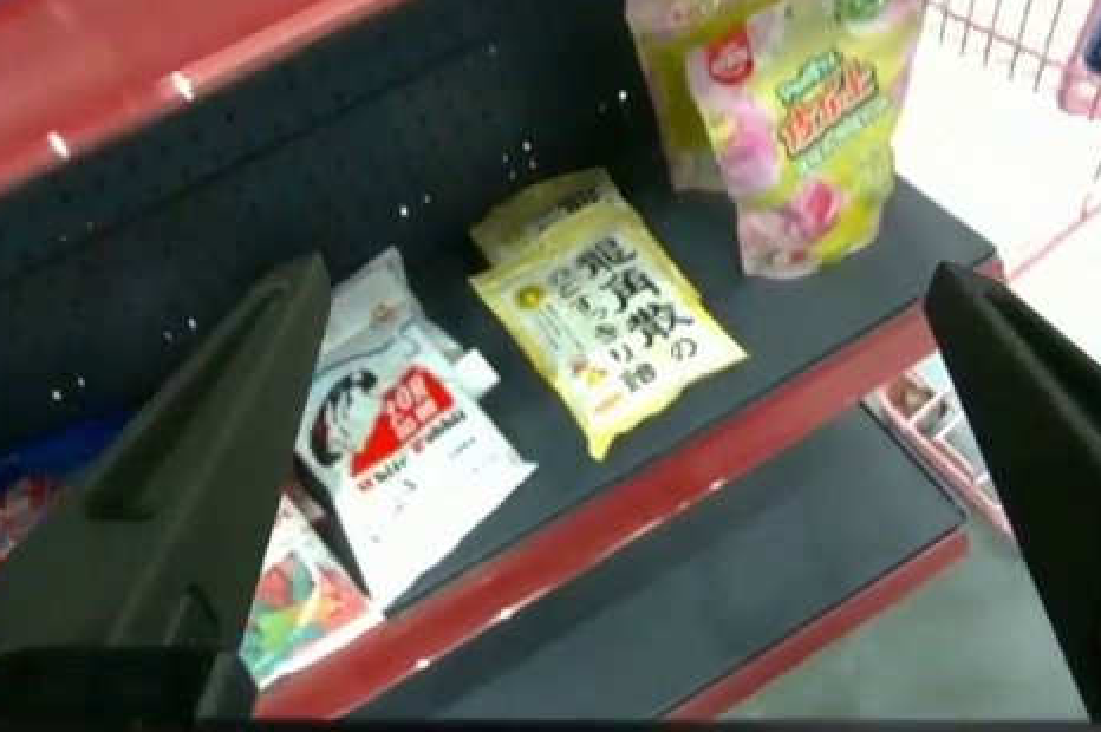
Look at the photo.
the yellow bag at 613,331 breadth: 136 mm
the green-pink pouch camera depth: 511 mm
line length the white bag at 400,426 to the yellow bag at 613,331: 166 mm
